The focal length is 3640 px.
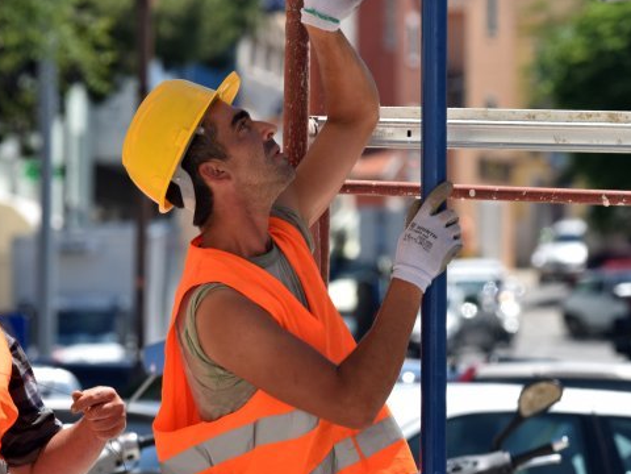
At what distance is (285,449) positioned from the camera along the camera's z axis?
6763mm

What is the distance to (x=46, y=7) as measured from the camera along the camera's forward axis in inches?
1445

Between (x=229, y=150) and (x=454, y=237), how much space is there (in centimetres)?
62

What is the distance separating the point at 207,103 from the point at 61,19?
1220 inches

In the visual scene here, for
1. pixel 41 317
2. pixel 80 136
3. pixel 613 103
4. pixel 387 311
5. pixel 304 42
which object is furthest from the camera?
pixel 80 136

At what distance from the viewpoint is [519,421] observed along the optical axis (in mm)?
11760

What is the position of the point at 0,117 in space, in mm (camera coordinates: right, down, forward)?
(-5013, -1894, 57998)

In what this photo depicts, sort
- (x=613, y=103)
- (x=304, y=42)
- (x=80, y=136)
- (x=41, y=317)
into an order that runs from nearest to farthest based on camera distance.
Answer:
(x=304, y=42) < (x=41, y=317) < (x=613, y=103) < (x=80, y=136)

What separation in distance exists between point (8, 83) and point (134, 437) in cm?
4546

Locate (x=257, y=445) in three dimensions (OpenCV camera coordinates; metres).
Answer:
(-0.11, 0.39, 6.76)

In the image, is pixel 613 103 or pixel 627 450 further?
pixel 613 103

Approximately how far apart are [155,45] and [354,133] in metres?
56.5

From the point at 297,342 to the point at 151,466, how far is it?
6.79 meters

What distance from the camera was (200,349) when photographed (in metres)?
6.74

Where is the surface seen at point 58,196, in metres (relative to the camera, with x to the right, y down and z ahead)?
(-5.12, -0.80, 72.63)

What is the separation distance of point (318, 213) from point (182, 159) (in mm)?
677

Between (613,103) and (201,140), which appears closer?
(201,140)

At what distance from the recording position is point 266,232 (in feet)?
23.4

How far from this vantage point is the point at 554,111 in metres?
8.05

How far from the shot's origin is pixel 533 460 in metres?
12.1

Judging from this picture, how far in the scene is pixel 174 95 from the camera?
7179 mm

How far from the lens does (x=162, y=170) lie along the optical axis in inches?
281

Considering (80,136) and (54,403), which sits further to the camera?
(80,136)
